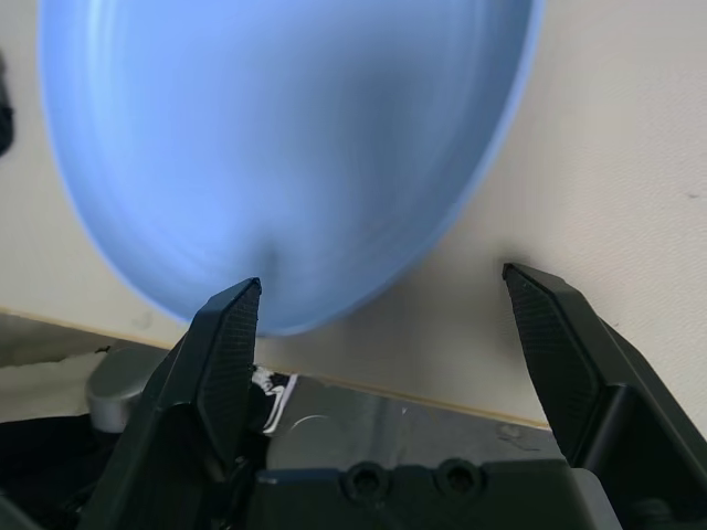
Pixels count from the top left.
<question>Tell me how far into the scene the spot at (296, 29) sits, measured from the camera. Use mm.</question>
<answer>176</answer>
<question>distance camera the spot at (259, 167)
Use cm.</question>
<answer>18.6</answer>
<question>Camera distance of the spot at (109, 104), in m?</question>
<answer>0.206</answer>
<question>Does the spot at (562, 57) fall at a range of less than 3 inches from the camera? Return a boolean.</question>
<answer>false</answer>
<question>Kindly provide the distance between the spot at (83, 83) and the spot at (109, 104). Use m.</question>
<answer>0.015</answer>
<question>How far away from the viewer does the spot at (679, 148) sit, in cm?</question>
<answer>13.0</answer>
